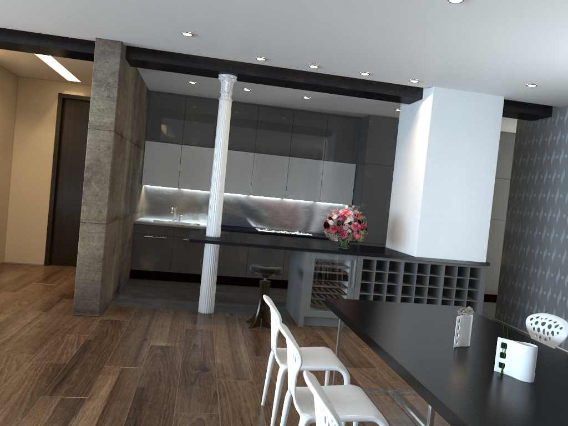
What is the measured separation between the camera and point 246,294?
24.1 ft

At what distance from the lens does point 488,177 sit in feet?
19.9

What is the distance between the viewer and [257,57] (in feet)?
17.6

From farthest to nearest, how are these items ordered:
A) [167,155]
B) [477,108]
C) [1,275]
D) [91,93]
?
[167,155] > [1,275] > [477,108] > [91,93]

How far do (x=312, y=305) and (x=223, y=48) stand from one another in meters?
3.06

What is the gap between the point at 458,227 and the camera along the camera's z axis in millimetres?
6035

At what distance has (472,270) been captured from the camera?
637 cm

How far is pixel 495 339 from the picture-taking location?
3177 millimetres

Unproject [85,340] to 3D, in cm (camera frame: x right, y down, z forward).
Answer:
(-184, 119, 456)

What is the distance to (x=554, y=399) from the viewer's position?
7.23 ft

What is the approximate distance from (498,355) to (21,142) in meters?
7.77

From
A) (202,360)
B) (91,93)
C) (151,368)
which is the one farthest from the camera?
(91,93)

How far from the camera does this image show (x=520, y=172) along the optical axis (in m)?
7.01

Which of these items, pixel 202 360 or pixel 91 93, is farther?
pixel 91 93

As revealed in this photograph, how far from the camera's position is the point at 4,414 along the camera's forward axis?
3050 millimetres

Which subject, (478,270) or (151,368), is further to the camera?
(478,270)

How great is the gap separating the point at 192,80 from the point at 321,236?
321cm

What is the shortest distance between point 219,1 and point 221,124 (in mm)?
2125

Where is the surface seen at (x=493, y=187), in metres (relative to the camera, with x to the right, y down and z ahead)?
(2.59, -0.31, 6.09)

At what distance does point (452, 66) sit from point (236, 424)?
3955 millimetres

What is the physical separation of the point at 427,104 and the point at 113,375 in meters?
4.58

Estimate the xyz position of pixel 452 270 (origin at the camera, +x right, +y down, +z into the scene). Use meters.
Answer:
(2.13, 0.73, 6.21)
